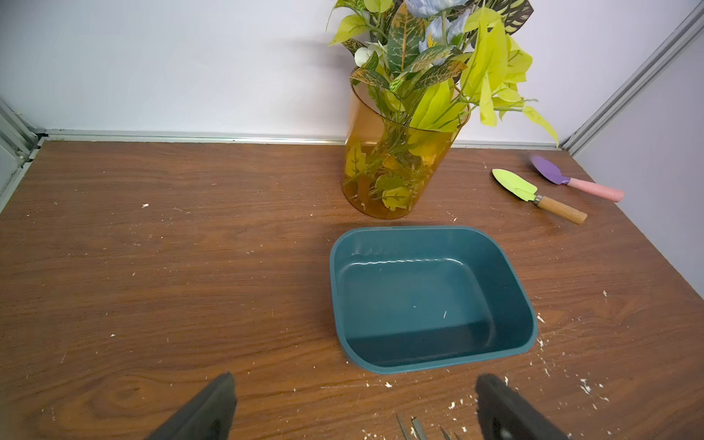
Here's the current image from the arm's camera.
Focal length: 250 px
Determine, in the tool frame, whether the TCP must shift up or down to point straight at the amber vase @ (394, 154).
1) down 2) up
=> 2
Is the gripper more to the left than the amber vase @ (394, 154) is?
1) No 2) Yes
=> 2
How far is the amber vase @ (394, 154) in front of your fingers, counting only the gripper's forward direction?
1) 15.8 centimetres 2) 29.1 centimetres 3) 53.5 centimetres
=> 2
